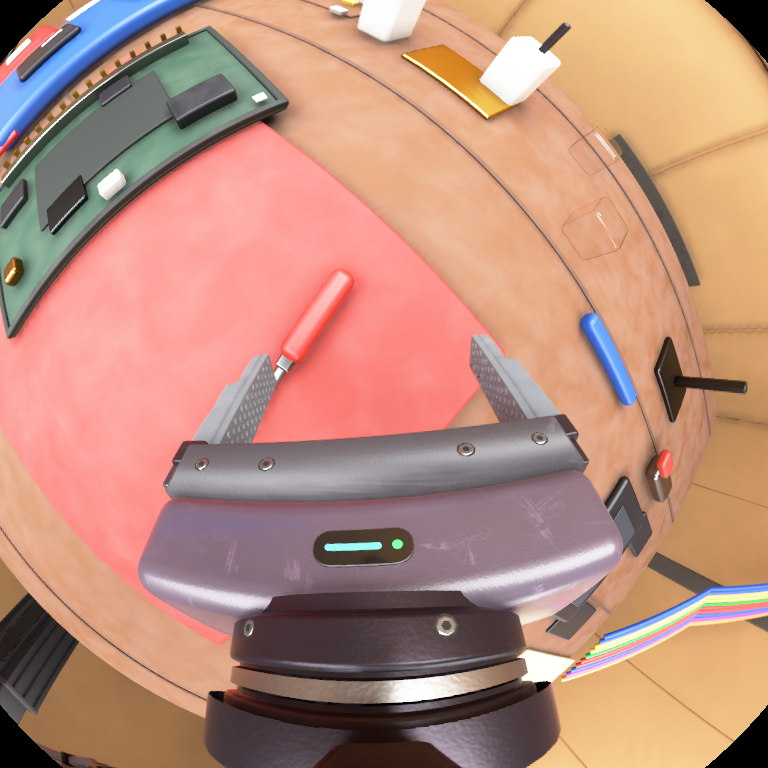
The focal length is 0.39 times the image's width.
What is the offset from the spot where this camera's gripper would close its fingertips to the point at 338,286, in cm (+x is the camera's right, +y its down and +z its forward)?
(-2.2, -5.0, 2.6)

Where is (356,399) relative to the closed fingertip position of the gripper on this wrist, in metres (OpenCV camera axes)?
(-0.012, 0.025, 0.052)

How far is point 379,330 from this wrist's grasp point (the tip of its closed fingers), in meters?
0.06

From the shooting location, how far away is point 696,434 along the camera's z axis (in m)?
0.40

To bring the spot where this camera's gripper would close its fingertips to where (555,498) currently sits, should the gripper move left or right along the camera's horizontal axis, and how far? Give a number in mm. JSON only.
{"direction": "right", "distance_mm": 44}

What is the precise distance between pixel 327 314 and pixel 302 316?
0.054 ft

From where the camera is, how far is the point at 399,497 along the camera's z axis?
6.4 centimetres

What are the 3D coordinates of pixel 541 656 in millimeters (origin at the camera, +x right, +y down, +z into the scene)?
(278, 481, 324)

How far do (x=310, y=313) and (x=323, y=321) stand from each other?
1.0cm

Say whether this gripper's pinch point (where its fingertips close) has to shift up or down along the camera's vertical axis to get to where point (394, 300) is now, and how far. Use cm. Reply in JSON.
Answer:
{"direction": "up", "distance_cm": 4.8}

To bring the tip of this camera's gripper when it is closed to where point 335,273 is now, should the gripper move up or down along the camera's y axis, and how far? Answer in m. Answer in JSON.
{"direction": "up", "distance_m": 0.059}

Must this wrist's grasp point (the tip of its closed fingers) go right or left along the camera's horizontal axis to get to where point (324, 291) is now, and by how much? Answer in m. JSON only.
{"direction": "left", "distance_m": 0.031}

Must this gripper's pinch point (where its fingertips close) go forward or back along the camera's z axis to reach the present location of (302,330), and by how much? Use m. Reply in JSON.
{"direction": "forward", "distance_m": 0.023}

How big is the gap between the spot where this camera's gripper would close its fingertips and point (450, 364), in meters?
0.09

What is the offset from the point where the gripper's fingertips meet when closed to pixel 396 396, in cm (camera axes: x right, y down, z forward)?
(1.7, 2.3, 5.8)

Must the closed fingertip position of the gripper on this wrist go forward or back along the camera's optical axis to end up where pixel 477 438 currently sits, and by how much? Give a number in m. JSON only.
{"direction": "back", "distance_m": 0.089}

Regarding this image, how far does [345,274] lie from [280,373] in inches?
3.11

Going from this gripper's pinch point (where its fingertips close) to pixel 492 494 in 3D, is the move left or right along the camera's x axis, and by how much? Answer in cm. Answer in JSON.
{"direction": "right", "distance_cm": 3.0}

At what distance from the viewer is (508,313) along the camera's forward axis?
25.5 cm

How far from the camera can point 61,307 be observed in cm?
14.9
